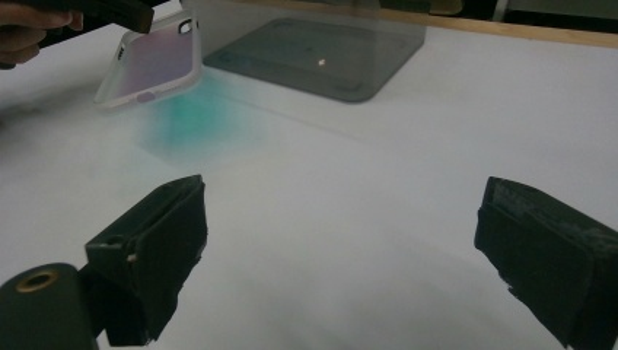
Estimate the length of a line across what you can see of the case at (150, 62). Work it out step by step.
True size ~ 8.2 cm
Endpoints: (102, 83), (200, 41)
Size in pixels = sqrt((200 - 102)**2 + (83 - 41)**2) = 107 px
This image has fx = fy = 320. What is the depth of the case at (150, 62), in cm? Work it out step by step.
Distance = focal length * true size / size in pixels = 320 * 8.2 / 107 = 24.5 cm
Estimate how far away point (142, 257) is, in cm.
6.1
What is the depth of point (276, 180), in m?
0.225
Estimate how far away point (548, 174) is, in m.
0.204
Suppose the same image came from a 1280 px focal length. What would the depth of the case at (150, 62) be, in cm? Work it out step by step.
Distance = focal length * true size / size in pixels = 1280 * 8.2 / 107 = 98.1 cm
